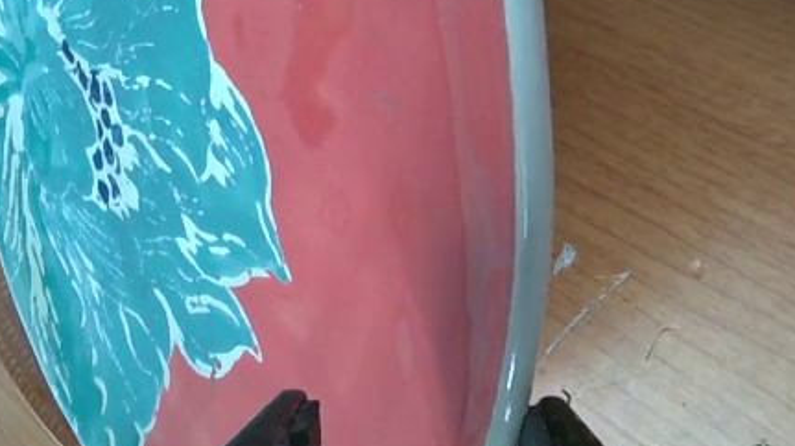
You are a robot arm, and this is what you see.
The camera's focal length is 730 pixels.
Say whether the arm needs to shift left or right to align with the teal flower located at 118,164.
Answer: Left.
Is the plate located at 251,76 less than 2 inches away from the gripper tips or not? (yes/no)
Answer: No.
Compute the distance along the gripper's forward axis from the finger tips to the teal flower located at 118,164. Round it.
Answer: 9 centimeters.
